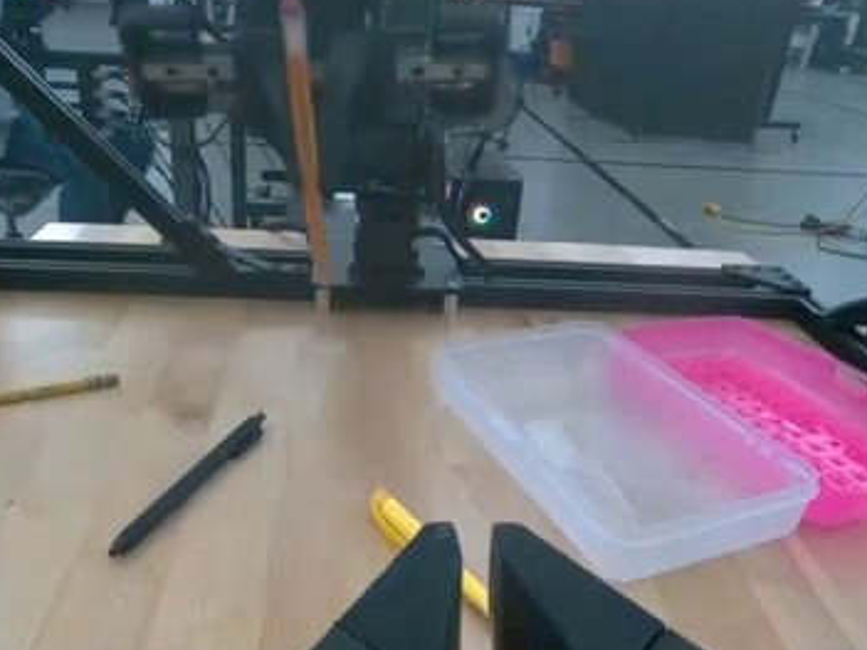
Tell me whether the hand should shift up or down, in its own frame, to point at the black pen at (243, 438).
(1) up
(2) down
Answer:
(2)
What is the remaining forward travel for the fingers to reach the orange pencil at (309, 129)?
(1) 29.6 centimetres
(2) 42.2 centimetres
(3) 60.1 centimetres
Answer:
(1)
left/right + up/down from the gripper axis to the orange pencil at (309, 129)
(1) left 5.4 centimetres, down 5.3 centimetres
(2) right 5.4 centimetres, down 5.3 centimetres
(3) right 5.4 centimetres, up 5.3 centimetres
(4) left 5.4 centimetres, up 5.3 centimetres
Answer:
(4)
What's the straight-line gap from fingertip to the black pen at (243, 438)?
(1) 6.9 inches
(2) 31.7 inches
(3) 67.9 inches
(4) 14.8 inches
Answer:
(4)
